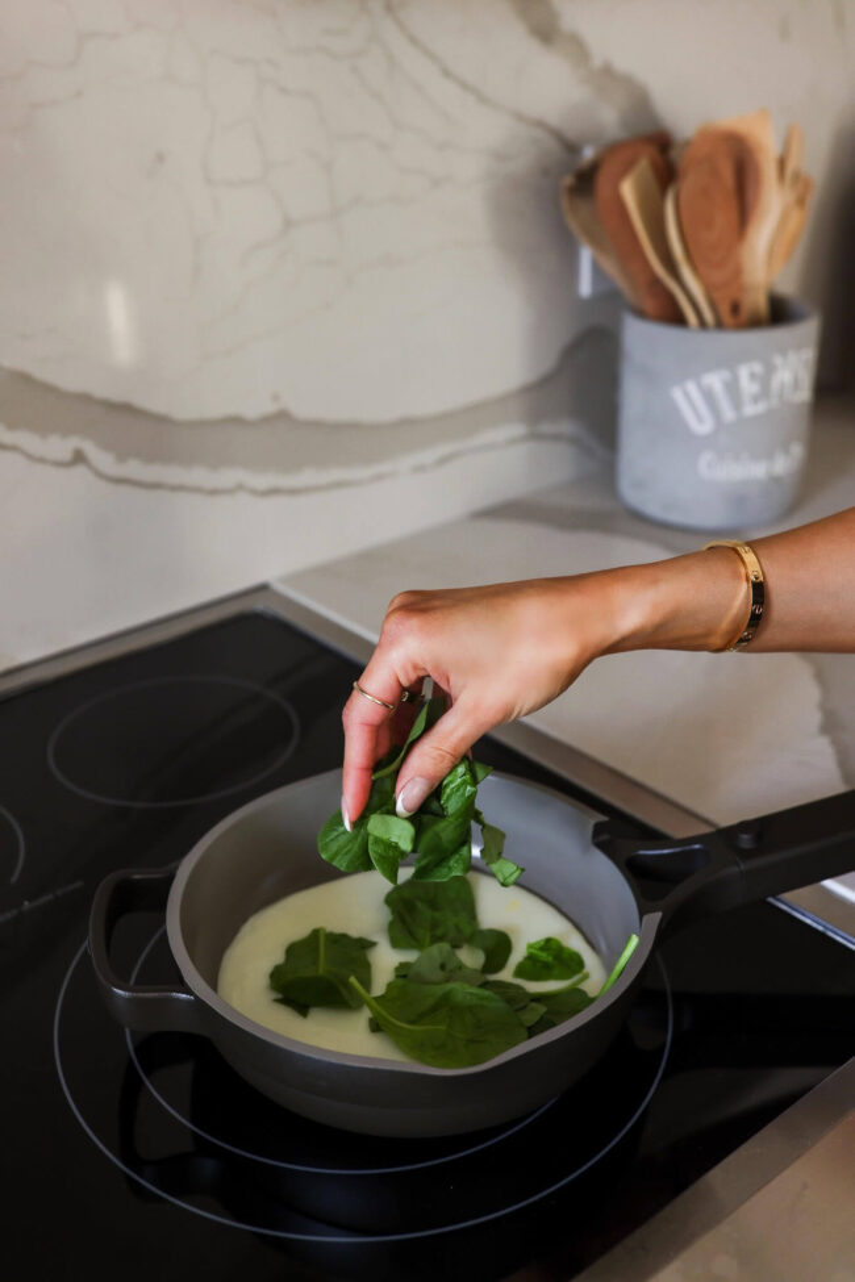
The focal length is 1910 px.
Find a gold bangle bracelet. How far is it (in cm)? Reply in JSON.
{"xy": [753, 589], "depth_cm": 107.4}
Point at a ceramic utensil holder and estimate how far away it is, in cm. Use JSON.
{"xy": [714, 417], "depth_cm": 141.1}
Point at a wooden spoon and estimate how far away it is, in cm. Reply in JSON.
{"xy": [758, 211], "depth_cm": 139.6}
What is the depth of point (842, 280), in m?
1.81
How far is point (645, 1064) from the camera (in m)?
0.99
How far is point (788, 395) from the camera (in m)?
1.42
